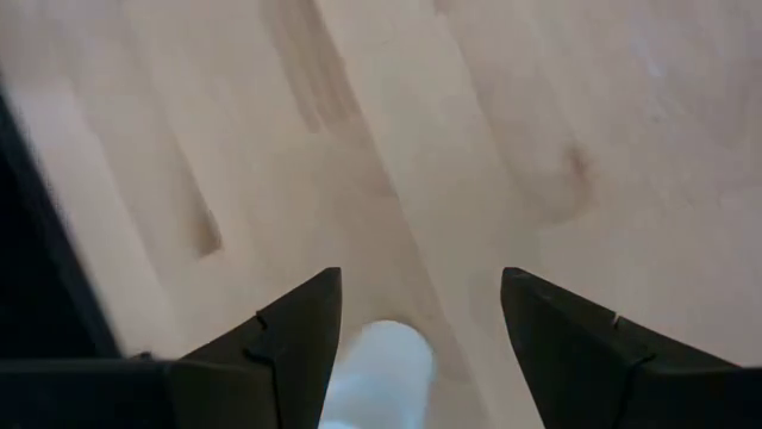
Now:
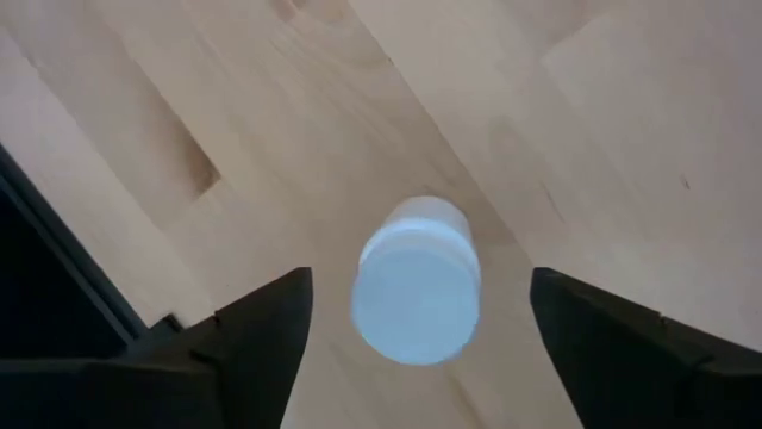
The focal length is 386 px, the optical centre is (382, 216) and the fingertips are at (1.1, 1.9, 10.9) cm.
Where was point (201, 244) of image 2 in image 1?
[193, 298]
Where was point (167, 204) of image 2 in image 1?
[172, 256]
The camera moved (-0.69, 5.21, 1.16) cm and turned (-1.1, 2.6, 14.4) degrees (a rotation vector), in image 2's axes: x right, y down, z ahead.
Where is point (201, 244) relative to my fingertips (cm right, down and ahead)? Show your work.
In image 1: (193, 298)
Lens distortion: small
Without the rotation = (193, 298) rotated by (1.1, -2.6, -14.4) degrees = (198, 339)
Parallax in y = 339 - 244 = 95 px
Pixels from centre = 339 - 216 = 123 px
Depth = (focal length * move down - pixels from centre * move ahead) / parallax = (386 * 5.21 - 123 * 1.16) / 95 = (2011.06 - 142.68) / 95 = 1868.38 / 95 = 19.7 cm
Right of the camera = (x - centre x) * depth / focal length = (201 - 382) * 19.7 / 386 = -9.2 cm
Down from the camera = (y - centre y) * depth / focal length = (244 - 216) * 19.7 / 386 = 1.4 cm
Offset = (right, down, depth) - fingertips = (-9.2, 1.4, 19.7) - (1.1, 1.9, 10.9) = (-10.3, -0.5, 8.8) cm
Between the fingers? no
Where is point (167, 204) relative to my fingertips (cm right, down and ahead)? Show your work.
In image 1: (172, 256)
Lens distortion: small
Without the rotation = (172, 256) rotated by (1.1, -2.6, -14.4) degrees = (166, 304)
Parallax in y = 304 - 204 = 100 px
Pixels from centre = 304 - 216 = 88 px
Depth = (focal length * move down - pixels from centre * move ahead) / parallax = (386 * 5.21 - 88 * 1.16) / 100 = (2011.06 - 102.08) / 100 = 1908.98 / 100 = 19.1 cm
Right of the camera: about -10.8 cm
Down from the camera: about -0.6 cm
Offset = (right, down, depth) - fingertips = (-10.8, -0.6, 19.1) - (1.1, 1.9, 10.9) = (-11.9, -2.5, 8.2) cm
Between the fingers? no
